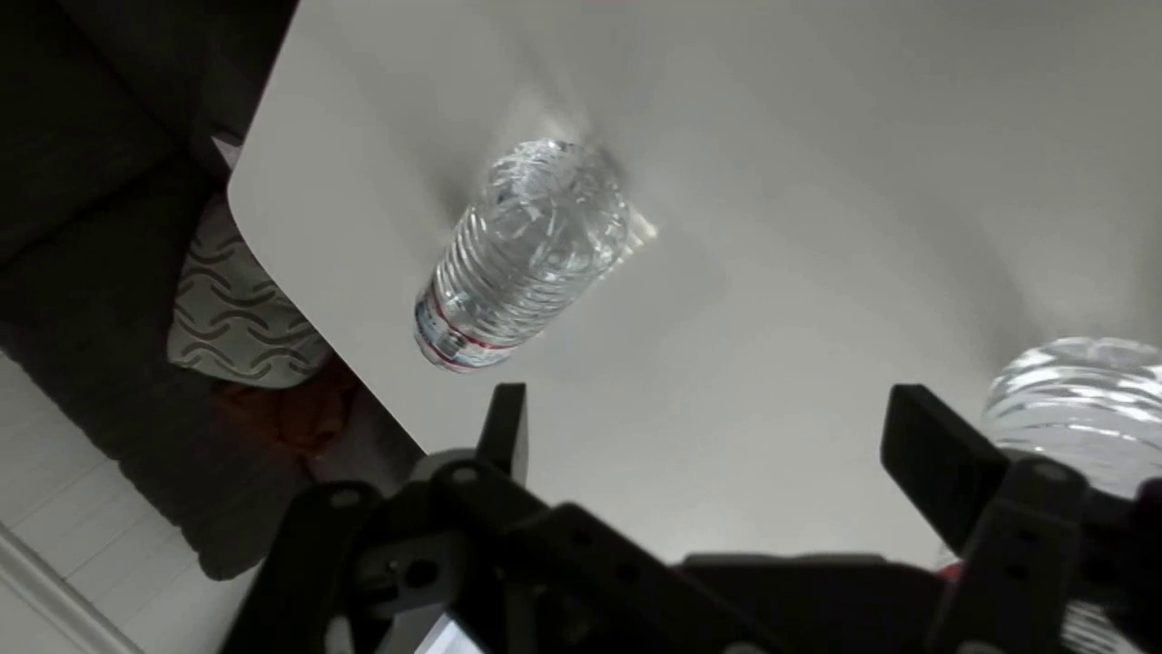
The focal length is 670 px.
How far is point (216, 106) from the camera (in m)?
1.22
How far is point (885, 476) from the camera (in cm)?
33.2
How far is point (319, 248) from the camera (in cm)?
53.3
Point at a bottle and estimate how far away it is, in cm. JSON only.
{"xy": [538, 237], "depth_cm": 27.2}
